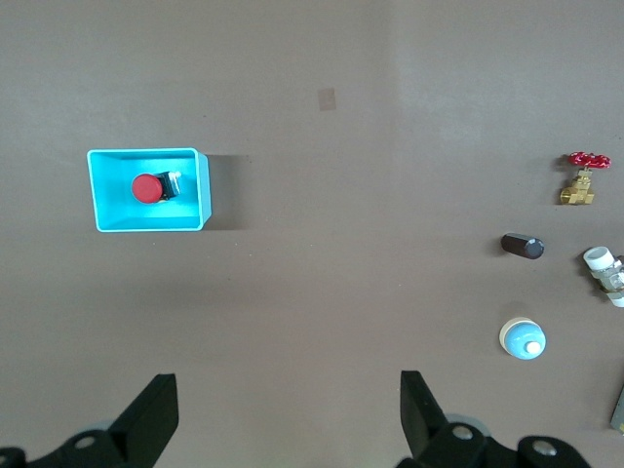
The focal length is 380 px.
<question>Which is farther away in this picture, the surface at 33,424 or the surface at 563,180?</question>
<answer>the surface at 33,424</answer>
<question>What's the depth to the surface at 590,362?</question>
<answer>61.5 cm</answer>
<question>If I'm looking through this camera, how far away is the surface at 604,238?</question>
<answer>57.3 cm</answer>
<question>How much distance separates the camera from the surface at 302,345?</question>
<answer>61.2 cm</answer>
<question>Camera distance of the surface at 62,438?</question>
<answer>65.0 cm</answer>
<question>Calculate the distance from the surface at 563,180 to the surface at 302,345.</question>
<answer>47.0 cm</answer>
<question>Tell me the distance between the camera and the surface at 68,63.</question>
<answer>52.7 cm</answer>
